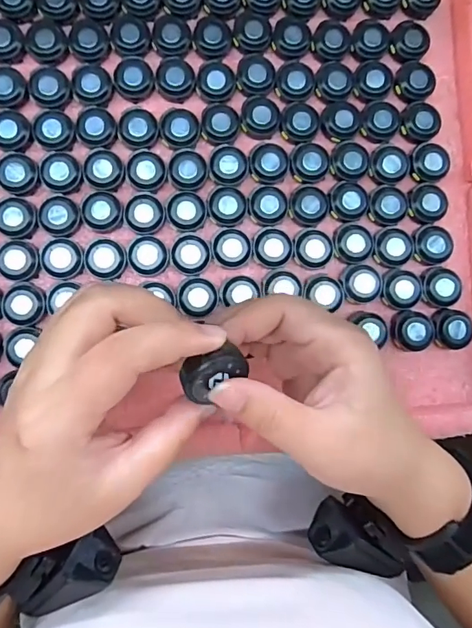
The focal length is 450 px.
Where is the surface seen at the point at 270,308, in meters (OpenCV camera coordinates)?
(0.016, -0.003, 0.204)

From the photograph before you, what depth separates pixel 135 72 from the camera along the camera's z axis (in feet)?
1.04

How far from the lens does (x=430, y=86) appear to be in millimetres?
335

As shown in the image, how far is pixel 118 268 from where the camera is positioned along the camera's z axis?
1.049ft

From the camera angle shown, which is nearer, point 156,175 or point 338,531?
point 338,531

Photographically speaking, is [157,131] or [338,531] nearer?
[338,531]

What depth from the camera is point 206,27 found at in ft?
1.05

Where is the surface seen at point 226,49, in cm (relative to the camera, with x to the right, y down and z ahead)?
(-0.7, -20.0, 32.4)

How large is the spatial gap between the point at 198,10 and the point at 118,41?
66 mm

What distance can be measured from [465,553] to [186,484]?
0.624 ft

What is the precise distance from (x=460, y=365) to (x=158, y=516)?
25.4cm

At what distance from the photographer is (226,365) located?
194 mm

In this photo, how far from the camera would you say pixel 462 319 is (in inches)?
13.31

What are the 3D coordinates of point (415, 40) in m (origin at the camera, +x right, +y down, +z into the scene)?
(0.138, -0.210, 0.331)

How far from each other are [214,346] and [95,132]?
8.58 inches

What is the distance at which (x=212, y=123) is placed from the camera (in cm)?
32.2

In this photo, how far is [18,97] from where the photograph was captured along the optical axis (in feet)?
1.03

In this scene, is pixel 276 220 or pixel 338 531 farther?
pixel 276 220

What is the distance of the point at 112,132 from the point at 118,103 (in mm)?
25

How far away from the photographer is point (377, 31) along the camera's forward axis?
0.33 meters

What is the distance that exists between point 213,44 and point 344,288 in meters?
0.21
